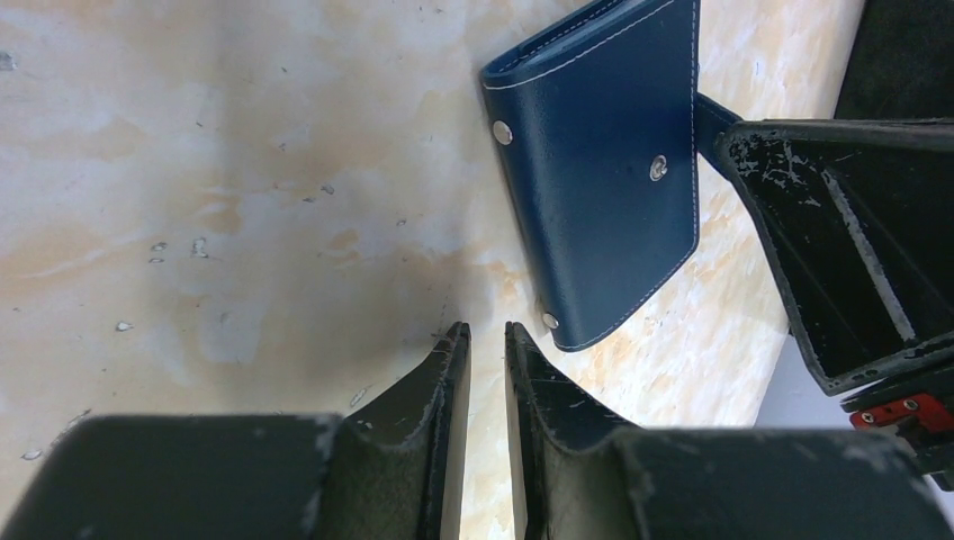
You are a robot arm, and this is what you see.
Input: What's the lateral misalignment of the card holder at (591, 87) relative to the jaws?
(a) right: 0.029 m
(b) left: 0.029 m
Output: a
Input: fingertips to the strap under 0.05 m?
(a) Yes
(b) No
Output: b
Input: How far must the end effector move forward until its tips are level with the card holder?
(a) 0.064 m
(b) 0.044 m
Output: b
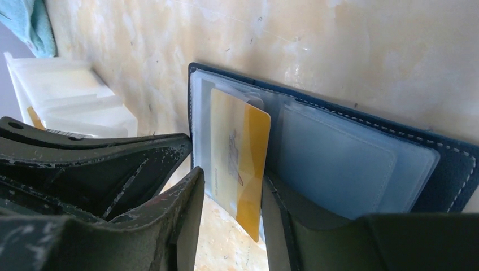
Input: What's the lateral misalignment of the orange-yellow credit card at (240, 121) relative to the jaws?
Output: right: 0.004 m
Input: How far must the end effector move forward until its tips are level with the orange-yellow credit card?
(a) 0.015 m
(b) 0.028 m
(c) 0.053 m
(d) 0.100 m
Output: a
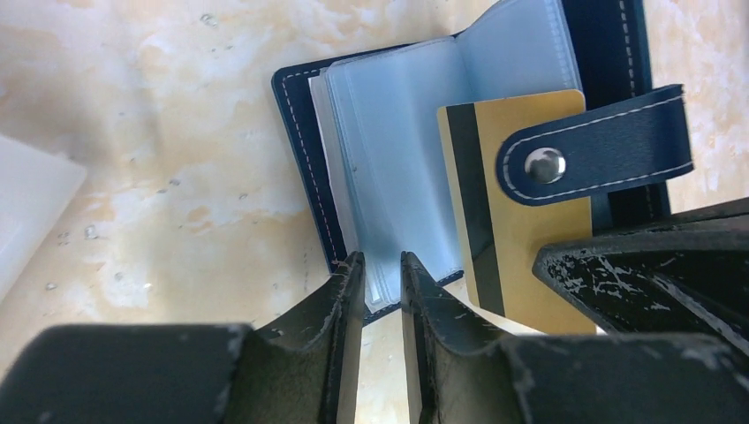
Input: What's the lateral misalignment of the wallet relative to the jaws?
(a) right: 0.045 m
(b) left: 0.045 m
Output: a
Input: How far must the end effector move forward until its tips are level with the wallet?
(a) 0.011 m
(b) 0.023 m
Output: b
